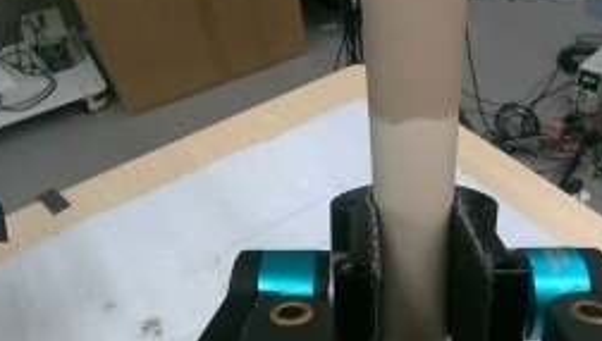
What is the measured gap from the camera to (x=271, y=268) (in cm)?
8.4

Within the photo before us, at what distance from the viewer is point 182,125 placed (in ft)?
6.30

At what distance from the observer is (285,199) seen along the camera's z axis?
1.797 ft

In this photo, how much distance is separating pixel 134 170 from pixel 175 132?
1270 millimetres

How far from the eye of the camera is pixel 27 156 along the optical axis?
1.91 metres

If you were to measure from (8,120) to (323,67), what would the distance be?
113.8cm

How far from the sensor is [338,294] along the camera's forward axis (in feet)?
0.25

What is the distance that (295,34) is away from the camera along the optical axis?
6.987 feet

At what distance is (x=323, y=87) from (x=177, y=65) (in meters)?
1.38

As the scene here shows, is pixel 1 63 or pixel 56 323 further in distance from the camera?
pixel 1 63

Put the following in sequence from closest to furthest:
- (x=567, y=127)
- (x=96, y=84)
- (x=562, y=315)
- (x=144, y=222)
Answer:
(x=562, y=315) < (x=144, y=222) < (x=567, y=127) < (x=96, y=84)

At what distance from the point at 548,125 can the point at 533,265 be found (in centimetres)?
170.9

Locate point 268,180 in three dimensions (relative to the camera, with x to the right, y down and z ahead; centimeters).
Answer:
(-3.4, 1.1, 57.7)

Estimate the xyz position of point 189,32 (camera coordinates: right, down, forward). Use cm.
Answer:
(-38.8, -49.0, 194.7)

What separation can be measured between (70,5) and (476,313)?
8.590ft

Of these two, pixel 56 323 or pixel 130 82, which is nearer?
pixel 56 323

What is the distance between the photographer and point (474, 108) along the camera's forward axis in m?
1.74

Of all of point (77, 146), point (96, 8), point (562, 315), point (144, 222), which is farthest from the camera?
point (77, 146)

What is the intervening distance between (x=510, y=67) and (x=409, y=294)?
1.99 m

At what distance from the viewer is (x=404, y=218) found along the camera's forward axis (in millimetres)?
87

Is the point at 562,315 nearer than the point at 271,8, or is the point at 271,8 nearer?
the point at 562,315

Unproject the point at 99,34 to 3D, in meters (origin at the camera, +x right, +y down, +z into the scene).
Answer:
(-0.662, -0.447, 1.837)

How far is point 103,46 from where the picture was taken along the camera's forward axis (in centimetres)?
186.4
